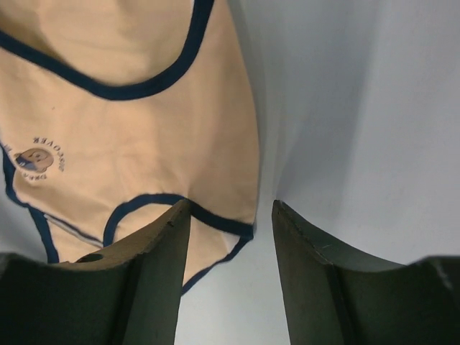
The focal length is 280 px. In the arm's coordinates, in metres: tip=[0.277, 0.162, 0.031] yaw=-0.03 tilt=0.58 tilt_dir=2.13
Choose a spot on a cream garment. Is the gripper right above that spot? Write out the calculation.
Cream garment: pixel (106, 144)
Where the gripper would land: (237, 197)
Gap right in the image: about -0.089 m
Gap up in the image: about 0.022 m
Image right, in the arm's axes = (cos(yaw), sin(yaw)) = (cos(-0.03), sin(-0.03)) = (1.000, -0.030)
Image up, in the arm's axes = (-sin(yaw), cos(yaw)) = (0.030, 1.000)
Move = gap right * image right + gap up * image up = -0.089 * (1.000, -0.030) + 0.022 * (0.030, 1.000) = (-0.088, 0.025) m
New position = tip + move = (0.277, 0.162) + (-0.088, 0.025) = (0.189, 0.187) m
Length of the move = sqrt((-0.088)^2 + 0.025^2) = 0.091 m
Lined up (within 0.02 m)? 0.091 >= 0.02, so no
